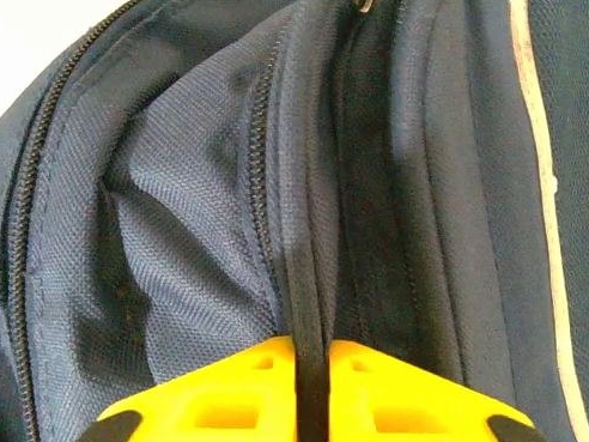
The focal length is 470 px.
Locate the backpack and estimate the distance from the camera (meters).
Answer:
[168, 234], 0.100 meters

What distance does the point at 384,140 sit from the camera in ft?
0.332

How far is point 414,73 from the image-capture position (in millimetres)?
96

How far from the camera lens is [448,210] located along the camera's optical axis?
10.0 cm

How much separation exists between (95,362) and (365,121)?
79 millimetres

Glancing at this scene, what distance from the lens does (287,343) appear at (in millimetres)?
87

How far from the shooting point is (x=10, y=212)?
0.106 m

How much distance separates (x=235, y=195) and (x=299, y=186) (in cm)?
1.7

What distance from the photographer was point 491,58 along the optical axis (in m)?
0.107

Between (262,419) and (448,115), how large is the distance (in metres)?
0.073

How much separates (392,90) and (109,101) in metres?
0.063

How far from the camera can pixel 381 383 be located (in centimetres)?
7.3

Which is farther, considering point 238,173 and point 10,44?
point 10,44

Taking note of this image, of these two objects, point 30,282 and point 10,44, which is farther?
point 10,44

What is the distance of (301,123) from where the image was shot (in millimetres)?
84

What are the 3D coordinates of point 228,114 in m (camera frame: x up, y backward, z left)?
(0.022, -0.098, 0.014)

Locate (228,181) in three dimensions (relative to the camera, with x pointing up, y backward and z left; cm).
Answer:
(0.8, -9.4, 1.3)
